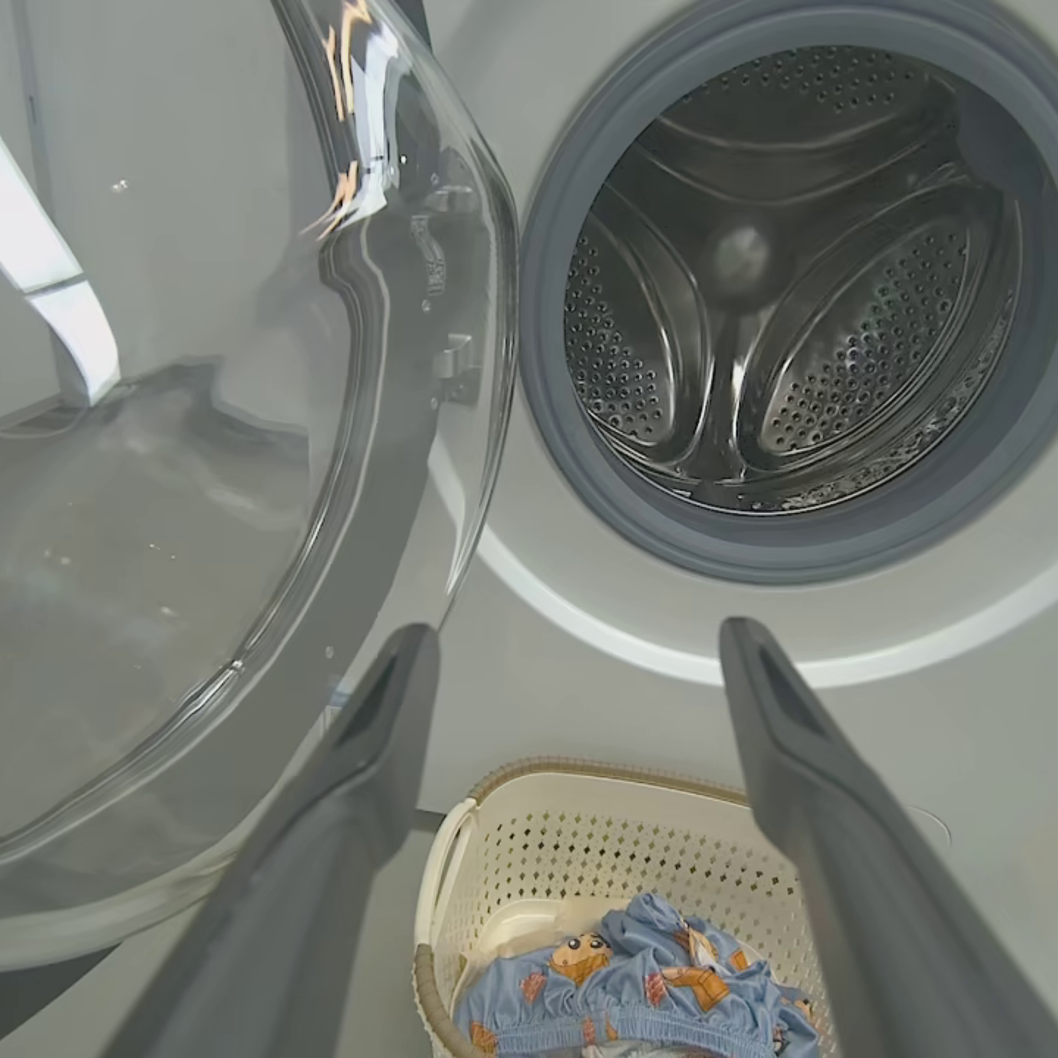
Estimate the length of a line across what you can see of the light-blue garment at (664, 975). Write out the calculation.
True size ≈ 17.1 cm
Edge pixels: (482, 975), (770, 975)
Size in the image = 770 - 482 = 288 px
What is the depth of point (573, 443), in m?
0.370
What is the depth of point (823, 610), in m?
0.420
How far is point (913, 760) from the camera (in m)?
0.445
